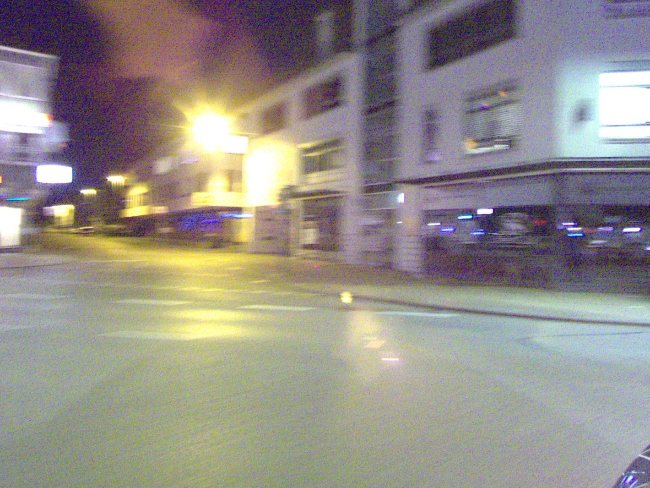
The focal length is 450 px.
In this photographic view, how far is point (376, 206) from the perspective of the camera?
2231 centimetres

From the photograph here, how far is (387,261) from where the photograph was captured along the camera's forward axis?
74.6ft

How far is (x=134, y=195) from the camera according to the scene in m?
64.2

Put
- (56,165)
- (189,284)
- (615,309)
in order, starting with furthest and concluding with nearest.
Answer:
(56,165), (189,284), (615,309)

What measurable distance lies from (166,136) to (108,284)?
49040mm

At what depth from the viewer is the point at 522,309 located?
406 inches

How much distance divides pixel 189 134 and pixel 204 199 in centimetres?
899

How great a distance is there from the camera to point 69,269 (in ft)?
56.9

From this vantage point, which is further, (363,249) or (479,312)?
(363,249)

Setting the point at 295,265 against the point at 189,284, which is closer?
the point at 189,284

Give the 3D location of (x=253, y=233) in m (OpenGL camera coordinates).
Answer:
(-5.03, 0.69, -31.67)

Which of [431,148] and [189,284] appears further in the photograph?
[431,148]

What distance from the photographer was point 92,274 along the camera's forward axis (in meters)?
15.9

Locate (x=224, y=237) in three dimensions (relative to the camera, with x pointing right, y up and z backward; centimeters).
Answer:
(-871, 56, -3847)

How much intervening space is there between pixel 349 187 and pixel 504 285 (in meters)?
9.68

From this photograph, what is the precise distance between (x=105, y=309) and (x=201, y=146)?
33435 mm

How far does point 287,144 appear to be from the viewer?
27.3 meters

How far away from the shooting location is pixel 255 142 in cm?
3084

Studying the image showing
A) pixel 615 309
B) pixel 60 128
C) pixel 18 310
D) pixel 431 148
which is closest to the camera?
pixel 18 310

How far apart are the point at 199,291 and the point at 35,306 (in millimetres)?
4126

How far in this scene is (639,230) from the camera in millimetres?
23930

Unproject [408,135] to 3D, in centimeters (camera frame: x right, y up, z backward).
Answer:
(342, 433, -1902)

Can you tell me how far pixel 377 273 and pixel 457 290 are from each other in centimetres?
491
